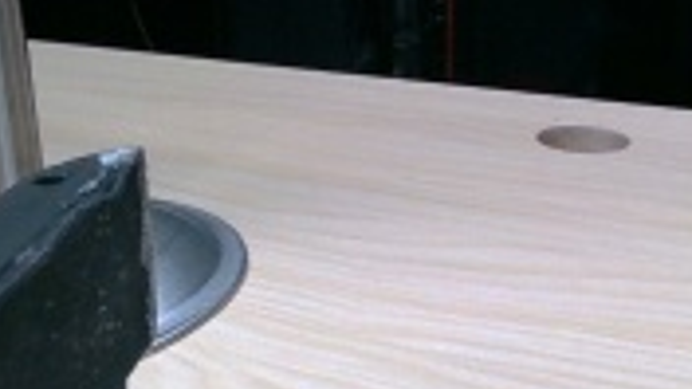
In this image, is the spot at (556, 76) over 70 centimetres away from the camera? Yes.
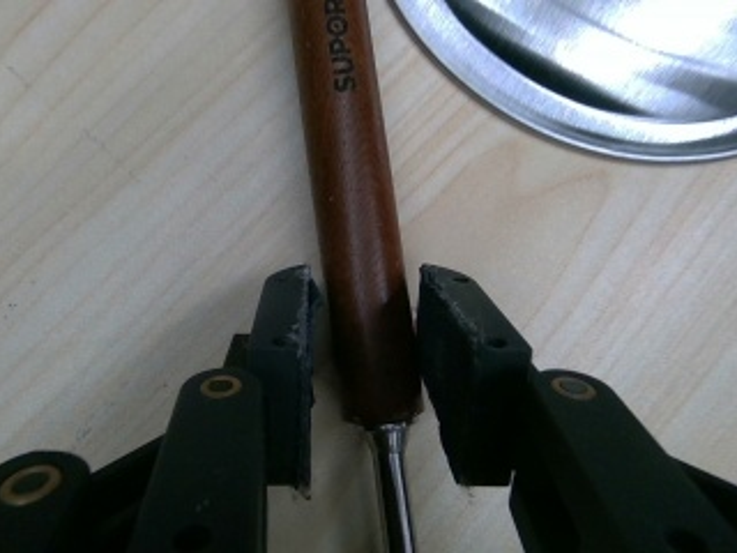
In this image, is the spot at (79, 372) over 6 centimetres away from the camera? Yes.
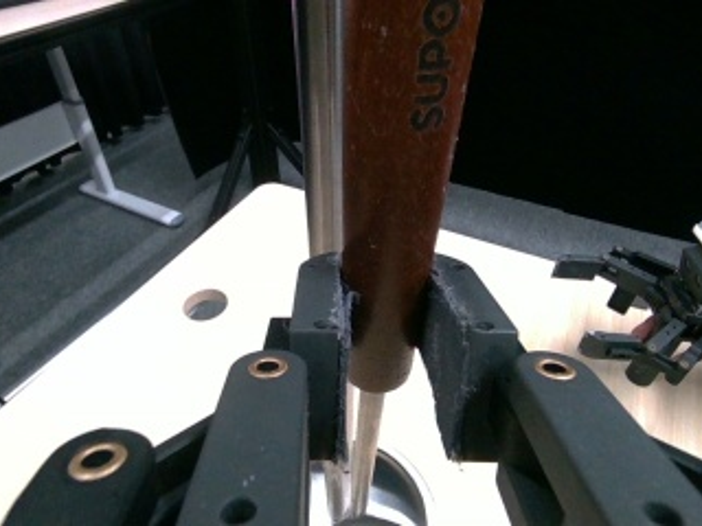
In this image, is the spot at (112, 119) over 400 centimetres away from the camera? No.
